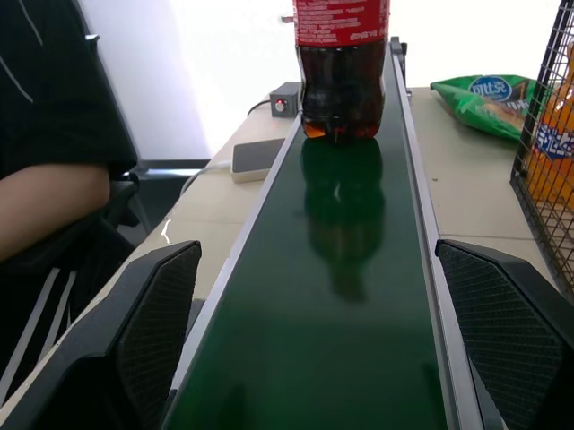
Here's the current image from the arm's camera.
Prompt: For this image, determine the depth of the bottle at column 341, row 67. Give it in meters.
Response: 0.224 m

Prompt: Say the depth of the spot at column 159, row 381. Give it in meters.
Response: 0.071 m

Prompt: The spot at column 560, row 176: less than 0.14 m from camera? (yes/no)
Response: No

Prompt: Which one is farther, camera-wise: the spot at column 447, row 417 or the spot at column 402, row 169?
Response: The spot at column 402, row 169

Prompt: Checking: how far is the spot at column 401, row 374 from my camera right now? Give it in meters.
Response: 0.104 m

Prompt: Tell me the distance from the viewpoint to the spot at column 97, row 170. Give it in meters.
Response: 0.508 m

